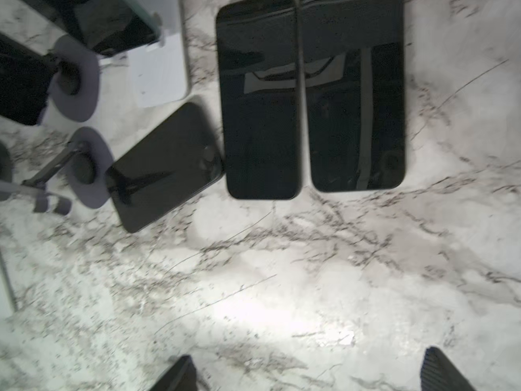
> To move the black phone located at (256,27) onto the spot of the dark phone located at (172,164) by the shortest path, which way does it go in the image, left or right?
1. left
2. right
1.
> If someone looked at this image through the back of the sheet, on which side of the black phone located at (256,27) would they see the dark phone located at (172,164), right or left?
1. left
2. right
2.
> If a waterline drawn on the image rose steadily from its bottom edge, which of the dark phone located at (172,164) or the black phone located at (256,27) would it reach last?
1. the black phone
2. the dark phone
1.
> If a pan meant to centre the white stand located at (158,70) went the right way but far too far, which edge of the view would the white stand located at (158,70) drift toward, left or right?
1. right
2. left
1.
